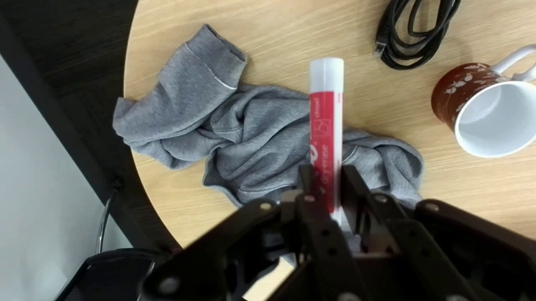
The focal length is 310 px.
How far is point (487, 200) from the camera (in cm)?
49.3
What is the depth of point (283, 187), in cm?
44.9
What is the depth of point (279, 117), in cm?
40.7
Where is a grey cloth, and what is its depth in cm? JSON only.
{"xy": [222, 120], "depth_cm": 42.6}
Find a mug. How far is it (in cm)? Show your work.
Pixel: (497, 105)
Edges: (480, 63), (507, 155)
Size in the image = √((507 - 480)² + (155 - 63)²) = 96 px
Actual size ≈ 12.4 cm
Distance = focal length × actual size / size in the image = 310 × 12.4 / 96 = 40.0 cm
